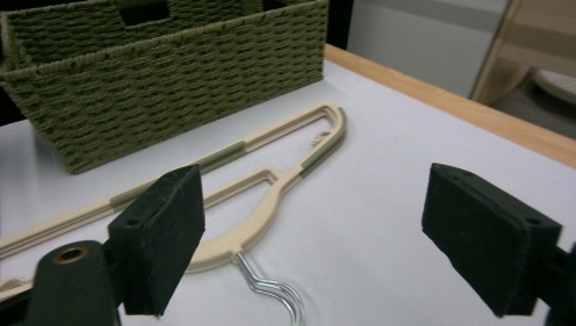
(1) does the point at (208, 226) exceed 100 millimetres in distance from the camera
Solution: Yes.
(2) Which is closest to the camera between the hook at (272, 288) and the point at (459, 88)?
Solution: hook at (272, 288)
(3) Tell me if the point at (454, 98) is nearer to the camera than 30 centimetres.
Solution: No.
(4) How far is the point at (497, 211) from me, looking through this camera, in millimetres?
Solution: 71
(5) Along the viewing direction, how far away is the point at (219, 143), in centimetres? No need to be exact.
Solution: 37
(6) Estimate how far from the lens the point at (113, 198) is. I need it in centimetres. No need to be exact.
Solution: 29
